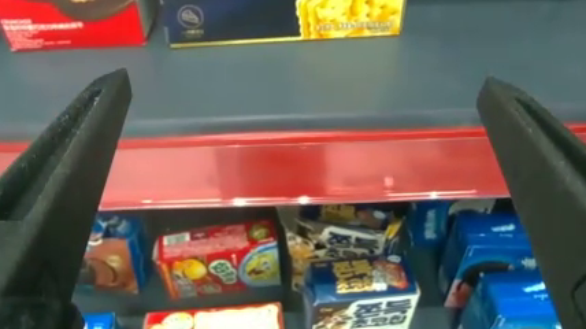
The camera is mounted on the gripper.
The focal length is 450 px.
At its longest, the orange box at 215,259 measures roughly 5.5 in.
